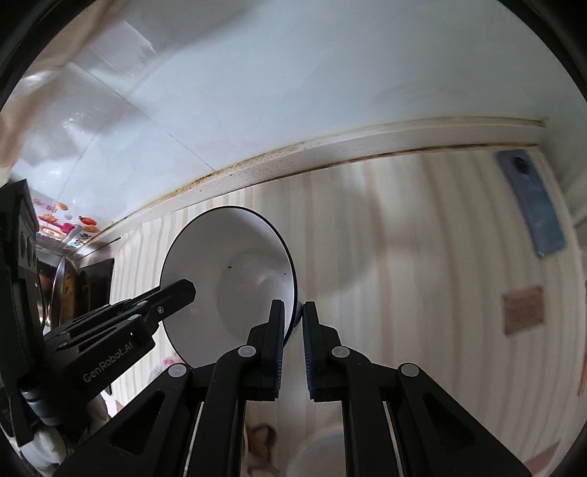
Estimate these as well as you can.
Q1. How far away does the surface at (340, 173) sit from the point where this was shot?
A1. 29.3 centimeters

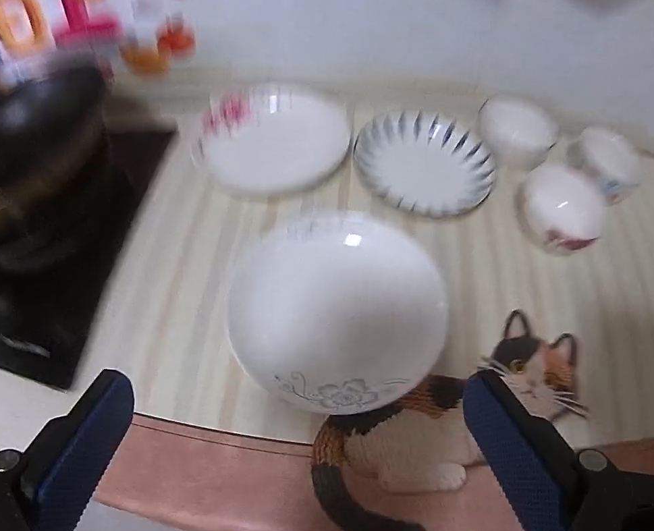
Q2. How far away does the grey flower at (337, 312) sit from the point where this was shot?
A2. 41.4 centimeters

